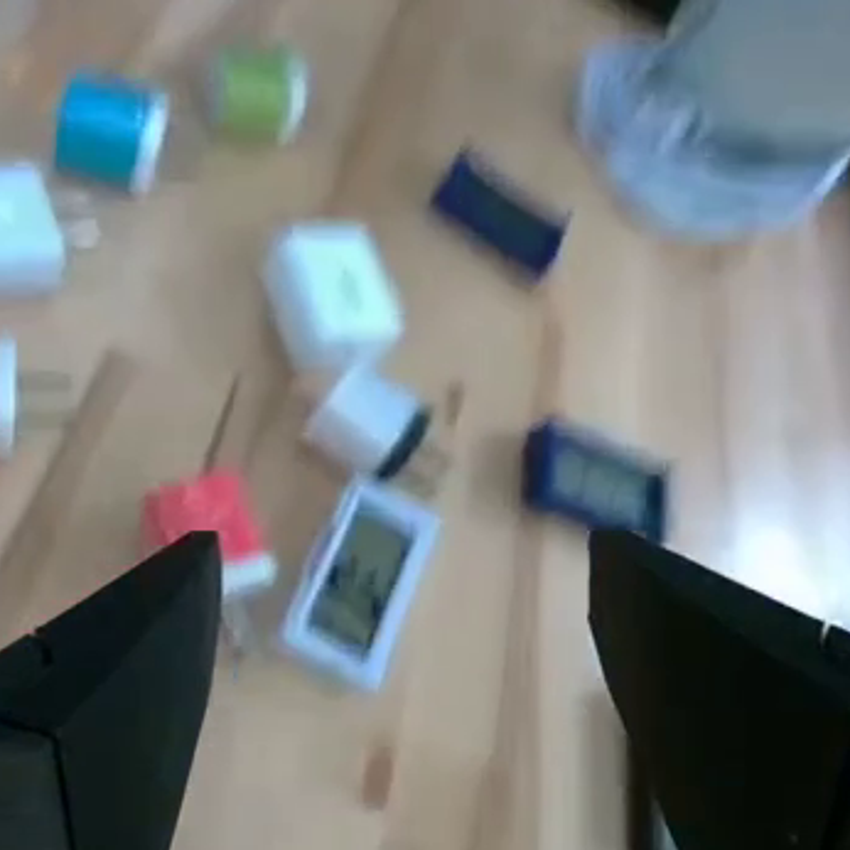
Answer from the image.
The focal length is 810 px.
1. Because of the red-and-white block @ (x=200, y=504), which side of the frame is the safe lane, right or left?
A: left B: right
B
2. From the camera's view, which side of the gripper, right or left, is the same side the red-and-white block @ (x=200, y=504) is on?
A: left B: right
A
